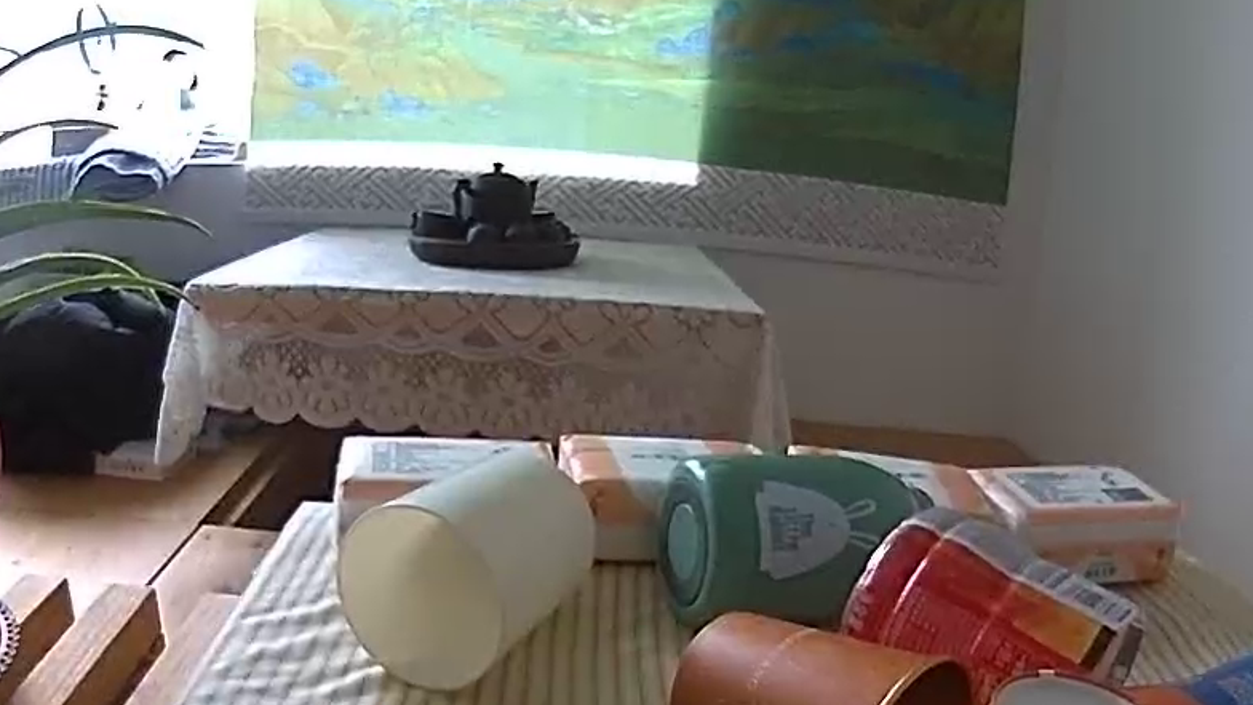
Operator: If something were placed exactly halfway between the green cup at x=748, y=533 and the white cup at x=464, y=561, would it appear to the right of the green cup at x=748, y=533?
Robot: no
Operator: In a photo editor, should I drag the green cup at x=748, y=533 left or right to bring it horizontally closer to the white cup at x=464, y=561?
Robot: left
